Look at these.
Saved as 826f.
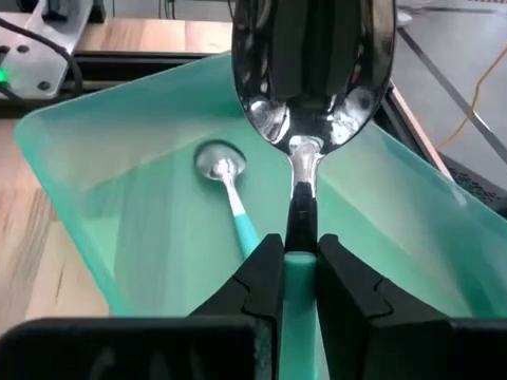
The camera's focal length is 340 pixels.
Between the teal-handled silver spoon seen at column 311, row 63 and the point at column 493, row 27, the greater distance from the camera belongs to the point at column 493, row 27.
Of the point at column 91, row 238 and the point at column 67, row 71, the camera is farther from the point at column 67, row 71.
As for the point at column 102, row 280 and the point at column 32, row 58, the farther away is the point at column 32, row 58.
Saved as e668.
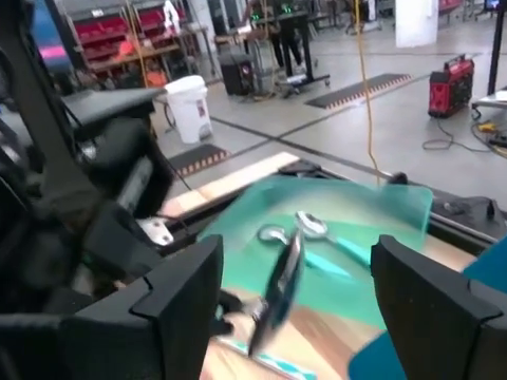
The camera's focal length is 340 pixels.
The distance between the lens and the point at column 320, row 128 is 3.338 meters.
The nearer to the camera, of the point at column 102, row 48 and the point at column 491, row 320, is the point at column 491, row 320.
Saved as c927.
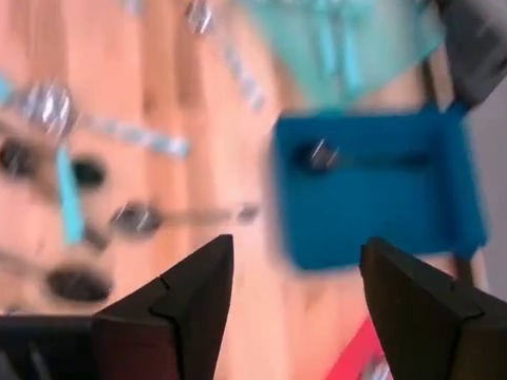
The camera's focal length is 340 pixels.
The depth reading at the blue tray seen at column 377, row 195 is 0.463 meters.
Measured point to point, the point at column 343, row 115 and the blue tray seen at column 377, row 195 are 0.125 meters apart.
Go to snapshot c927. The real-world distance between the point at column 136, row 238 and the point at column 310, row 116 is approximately 0.251 meters.
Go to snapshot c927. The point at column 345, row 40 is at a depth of 0.494 meters.
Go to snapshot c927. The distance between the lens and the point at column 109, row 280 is 0.398 meters.
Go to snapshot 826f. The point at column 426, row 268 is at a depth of 0.220 meters.
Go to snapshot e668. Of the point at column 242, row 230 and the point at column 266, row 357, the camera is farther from the point at column 242, row 230.
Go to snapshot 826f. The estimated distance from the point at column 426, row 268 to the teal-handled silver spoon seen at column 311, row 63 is 0.176 meters.
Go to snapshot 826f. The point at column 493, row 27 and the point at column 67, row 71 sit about 3.250 meters from each other.
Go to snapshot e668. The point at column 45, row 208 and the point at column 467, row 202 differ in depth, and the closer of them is the point at column 45, row 208.
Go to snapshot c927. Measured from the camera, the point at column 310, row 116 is 0.408 meters away.
